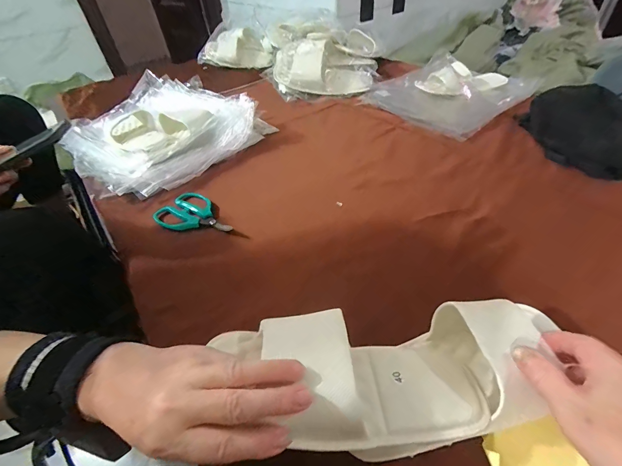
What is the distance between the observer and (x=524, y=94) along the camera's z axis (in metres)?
0.726

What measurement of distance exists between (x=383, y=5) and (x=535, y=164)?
5.427ft

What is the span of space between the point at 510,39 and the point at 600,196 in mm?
2306

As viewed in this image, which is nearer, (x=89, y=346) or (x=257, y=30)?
(x=89, y=346)

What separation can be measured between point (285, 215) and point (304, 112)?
15.10 inches

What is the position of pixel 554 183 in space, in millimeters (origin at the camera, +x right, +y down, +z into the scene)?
(400, -81, 504)

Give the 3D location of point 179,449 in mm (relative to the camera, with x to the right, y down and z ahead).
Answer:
(-79, 131, 185)

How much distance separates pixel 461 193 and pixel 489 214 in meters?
0.060

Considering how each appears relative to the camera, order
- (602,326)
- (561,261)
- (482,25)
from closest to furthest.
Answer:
(602,326)
(561,261)
(482,25)

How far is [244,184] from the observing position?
1.884 feet

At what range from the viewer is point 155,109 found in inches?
31.91

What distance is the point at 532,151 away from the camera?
1.862 feet

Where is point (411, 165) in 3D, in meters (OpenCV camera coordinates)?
(0.190, -0.128, 0.579)

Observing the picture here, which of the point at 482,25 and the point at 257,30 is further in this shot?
the point at 482,25

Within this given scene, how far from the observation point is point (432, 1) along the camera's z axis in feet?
6.441

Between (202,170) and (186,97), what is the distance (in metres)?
0.339

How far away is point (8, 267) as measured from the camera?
1.386 ft

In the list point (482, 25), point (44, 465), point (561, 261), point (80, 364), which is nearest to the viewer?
point (80, 364)

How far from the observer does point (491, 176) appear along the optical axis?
53.1cm

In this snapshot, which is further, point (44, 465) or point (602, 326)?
point (44, 465)

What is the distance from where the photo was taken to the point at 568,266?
39.3 centimetres

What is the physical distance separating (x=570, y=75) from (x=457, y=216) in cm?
163.2

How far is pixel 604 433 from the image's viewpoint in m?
0.180
